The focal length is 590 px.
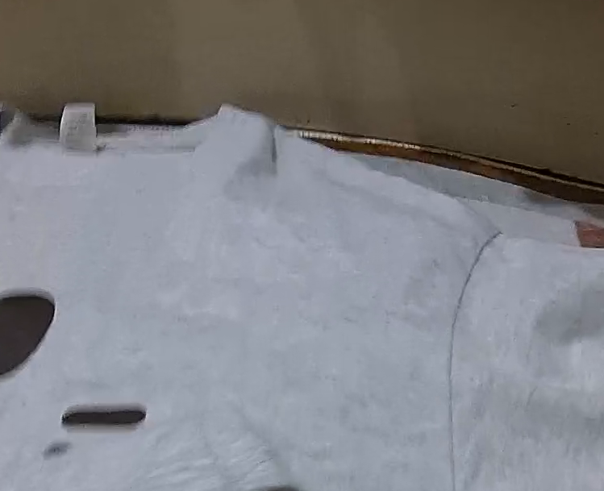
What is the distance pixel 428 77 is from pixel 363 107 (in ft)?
0.148

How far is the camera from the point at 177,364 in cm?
19.7

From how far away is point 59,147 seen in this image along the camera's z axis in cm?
36.7

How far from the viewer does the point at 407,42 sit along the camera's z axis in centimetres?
33.2

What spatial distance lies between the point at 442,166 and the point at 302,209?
0.359 feet

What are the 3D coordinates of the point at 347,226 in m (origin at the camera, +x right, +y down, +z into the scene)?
(0.020, -0.009, 0.265)

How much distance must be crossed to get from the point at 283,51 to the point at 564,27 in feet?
0.535

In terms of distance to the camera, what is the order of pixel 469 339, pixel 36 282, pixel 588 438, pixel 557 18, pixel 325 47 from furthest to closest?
pixel 325 47
pixel 557 18
pixel 36 282
pixel 469 339
pixel 588 438

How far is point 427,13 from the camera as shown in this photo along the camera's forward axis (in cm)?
31.9

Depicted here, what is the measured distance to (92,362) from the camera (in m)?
0.198

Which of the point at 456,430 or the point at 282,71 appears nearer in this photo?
the point at 456,430

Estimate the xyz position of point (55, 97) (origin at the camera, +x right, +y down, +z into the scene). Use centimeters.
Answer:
(-17.5, -11.6, 40.9)

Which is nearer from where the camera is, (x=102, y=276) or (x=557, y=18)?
(x=102, y=276)

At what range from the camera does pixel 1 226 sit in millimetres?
283

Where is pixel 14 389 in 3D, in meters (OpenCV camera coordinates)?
(-0.099, 0.047, 0.188)

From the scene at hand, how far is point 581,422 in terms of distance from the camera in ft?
0.566

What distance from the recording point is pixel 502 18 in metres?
0.307

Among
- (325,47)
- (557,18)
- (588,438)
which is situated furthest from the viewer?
(325,47)

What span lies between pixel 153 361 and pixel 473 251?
137mm

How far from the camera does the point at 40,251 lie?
0.260 meters

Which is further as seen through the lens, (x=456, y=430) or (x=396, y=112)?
(x=396, y=112)

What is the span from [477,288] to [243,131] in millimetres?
172
